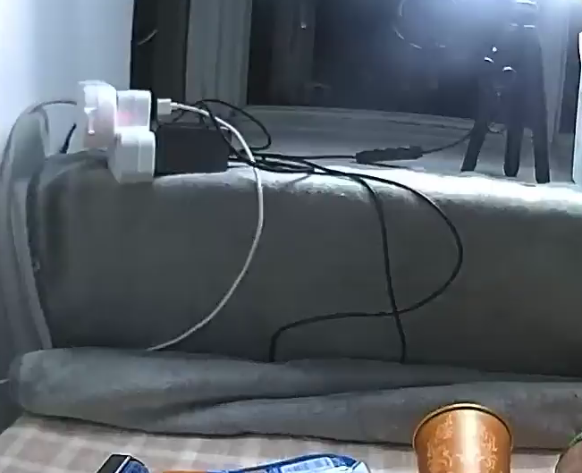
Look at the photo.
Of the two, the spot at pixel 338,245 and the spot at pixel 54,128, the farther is the spot at pixel 54,128.
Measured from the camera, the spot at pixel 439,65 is 1152 millimeters away.
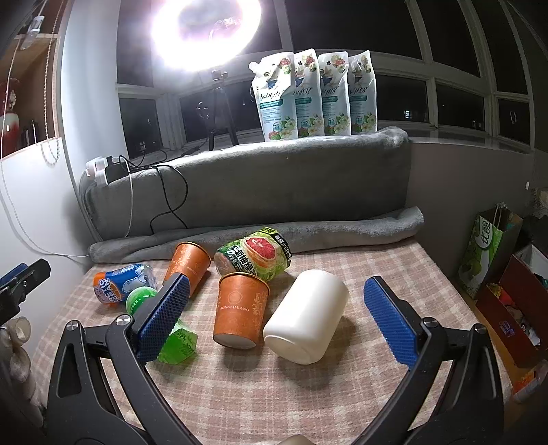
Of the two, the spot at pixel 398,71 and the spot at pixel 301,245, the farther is the spot at pixel 398,71.
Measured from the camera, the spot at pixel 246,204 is 419 millimeters away.
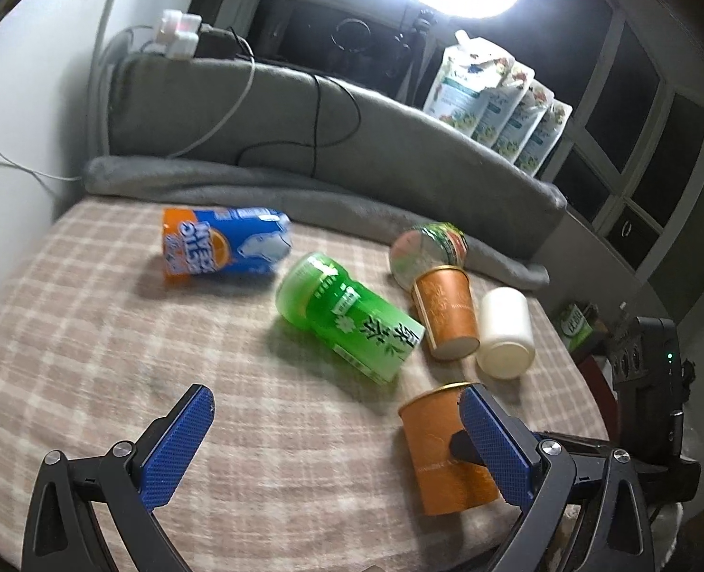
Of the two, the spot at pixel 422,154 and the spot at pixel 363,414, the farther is the spot at pixel 422,154.
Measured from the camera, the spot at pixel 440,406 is 174 millimeters away.
